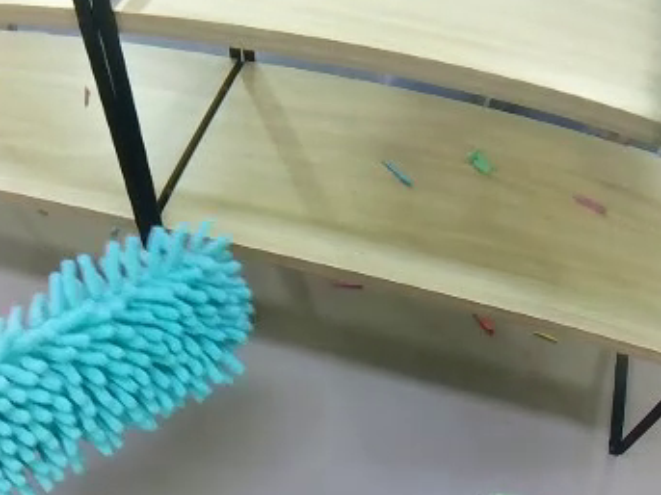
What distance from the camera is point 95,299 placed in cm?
36.2

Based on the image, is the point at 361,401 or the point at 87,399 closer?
the point at 87,399

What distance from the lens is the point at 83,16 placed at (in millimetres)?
340

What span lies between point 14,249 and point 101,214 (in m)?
0.230

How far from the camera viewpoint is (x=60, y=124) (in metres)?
0.551

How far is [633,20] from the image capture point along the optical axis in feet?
1.178

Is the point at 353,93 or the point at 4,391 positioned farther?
the point at 353,93

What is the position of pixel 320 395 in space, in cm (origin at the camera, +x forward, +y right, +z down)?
(58.4, -0.7, 12.6)

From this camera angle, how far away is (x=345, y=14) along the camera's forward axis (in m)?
0.338

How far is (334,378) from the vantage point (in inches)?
23.41

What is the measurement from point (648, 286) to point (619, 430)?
0.548ft

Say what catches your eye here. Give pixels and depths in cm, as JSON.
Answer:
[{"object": "teal fluffy duster", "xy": [33, 403], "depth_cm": 32.8}]

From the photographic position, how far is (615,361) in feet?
2.019

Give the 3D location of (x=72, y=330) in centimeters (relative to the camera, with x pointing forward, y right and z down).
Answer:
(35.0, -13.7, 4.2)

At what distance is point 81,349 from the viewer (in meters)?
0.348

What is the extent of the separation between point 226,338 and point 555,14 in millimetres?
267

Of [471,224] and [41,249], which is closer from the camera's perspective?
[471,224]

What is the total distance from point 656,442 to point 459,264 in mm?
278
